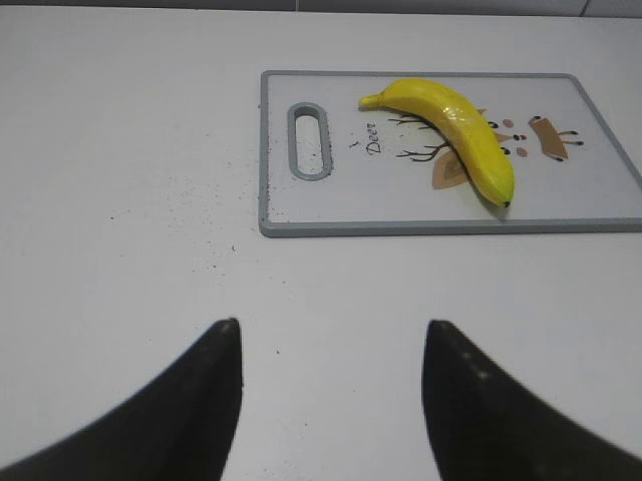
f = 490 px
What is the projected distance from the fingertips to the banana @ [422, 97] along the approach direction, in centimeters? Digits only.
40.0
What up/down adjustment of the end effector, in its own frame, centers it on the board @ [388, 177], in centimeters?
down 4.4
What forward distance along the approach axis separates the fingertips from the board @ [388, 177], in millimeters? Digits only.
341
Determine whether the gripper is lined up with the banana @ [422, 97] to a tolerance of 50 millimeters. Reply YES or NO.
NO
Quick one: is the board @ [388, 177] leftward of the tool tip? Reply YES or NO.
NO
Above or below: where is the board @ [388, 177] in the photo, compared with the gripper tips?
above
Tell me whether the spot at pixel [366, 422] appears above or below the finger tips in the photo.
below
